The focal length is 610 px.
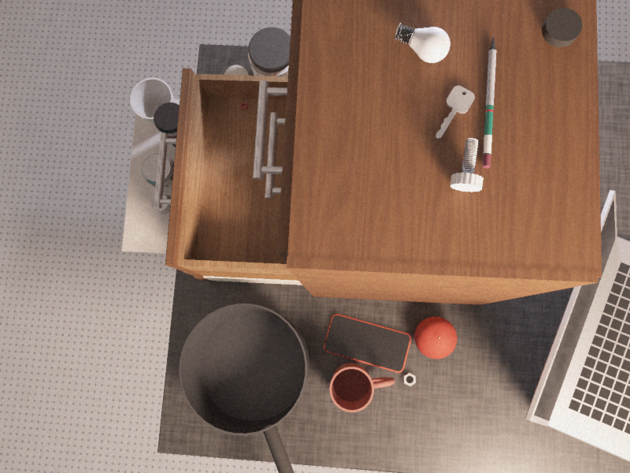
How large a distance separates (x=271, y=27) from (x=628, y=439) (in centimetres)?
89.1

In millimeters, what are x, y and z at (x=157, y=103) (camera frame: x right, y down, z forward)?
(-293, -247, 1128)

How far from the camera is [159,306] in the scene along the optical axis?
1955 millimetres

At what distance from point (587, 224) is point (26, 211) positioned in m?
1.905

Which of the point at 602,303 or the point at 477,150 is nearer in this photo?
the point at 477,150

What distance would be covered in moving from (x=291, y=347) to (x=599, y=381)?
1.695 feet

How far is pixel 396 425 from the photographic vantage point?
40.28 inches

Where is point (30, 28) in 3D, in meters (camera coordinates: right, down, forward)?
(-1.000, -0.729, 2.128)

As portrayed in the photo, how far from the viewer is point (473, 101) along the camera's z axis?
1.931 feet

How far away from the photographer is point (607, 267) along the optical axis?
3.391ft

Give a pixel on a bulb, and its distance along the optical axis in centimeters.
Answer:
(424,42), 56.9 centimeters

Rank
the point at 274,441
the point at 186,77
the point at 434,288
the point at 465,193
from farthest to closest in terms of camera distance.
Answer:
the point at 274,441 → the point at 186,77 → the point at 434,288 → the point at 465,193

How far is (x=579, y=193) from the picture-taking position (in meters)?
0.570

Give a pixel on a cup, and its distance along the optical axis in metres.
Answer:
(150, 97), 1.100 metres

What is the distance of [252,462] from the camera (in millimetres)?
1867

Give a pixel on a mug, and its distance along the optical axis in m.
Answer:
[354, 387], 1.032 m

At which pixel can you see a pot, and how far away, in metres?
(245, 373), 1.045 metres

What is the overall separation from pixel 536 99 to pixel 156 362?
1.614m

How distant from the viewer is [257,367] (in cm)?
104.5

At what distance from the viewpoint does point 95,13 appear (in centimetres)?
212.4

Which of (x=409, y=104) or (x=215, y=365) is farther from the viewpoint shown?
(x=215, y=365)
